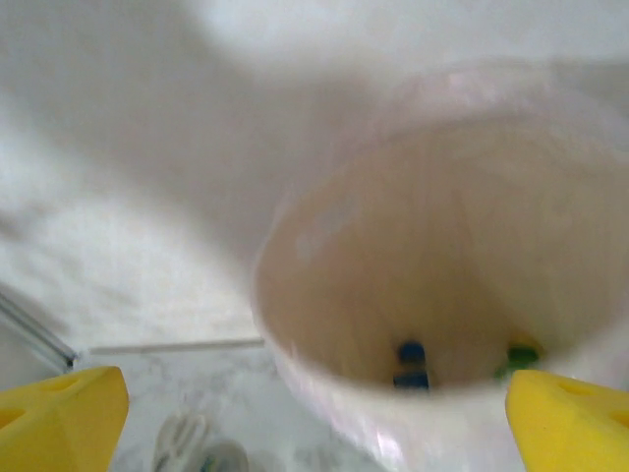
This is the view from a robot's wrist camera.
**What distance is there between the blue-capped bottle @ [411, 363] and point [200, 275]? Round it. Answer in a sentence.**
The distance is about 12 inches.

**For this image, determine the depth of point [200, 275]. Round it. Tell me briefly.**
22 inches.

**what depth is the blue-capped bottle @ [411, 363] at
Round it. Tell me briefly.**
Looks like 19 inches.

**Determine the additional camera distance of the bin @ [442, 245] over point [460, 421]. Round it. Answer in a sentence.**
My estimate is 10 inches.

**Assess if point [57, 327] is at a larger distance from the camera than point [496, 169]. True or false?**
True

**how far between the bin @ [442, 245] and point [600, 276]
Round it. Tell me briefly.**
6 inches or so.

**From where this photo was taken, how far away is point [600, 276]? Round it. Answer in a sentence.**
Point [600, 276] sits about 12 inches away.

**Estimate the camera's range to point [376, 179]. Round it. Tell me briefly.**
Depth: 15 inches.

